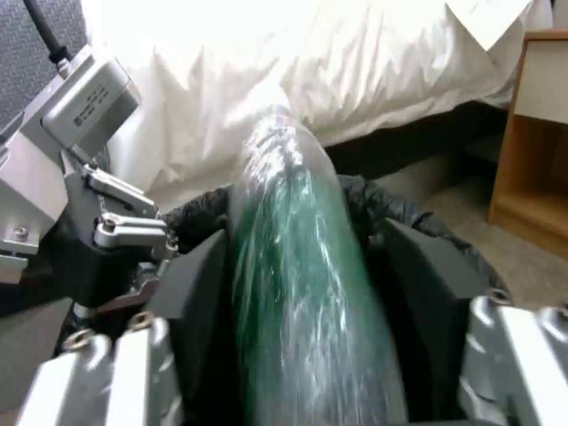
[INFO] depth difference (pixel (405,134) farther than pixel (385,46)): 0.17 m
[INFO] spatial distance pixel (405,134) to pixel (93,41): 0.70 m
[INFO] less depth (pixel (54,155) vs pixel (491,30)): pixel (54,155)
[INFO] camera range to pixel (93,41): 0.41 m
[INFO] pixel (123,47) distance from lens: 0.42 m
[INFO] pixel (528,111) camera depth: 0.81 m
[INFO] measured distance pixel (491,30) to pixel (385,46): 0.23 m
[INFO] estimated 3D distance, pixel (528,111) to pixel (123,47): 0.98 m
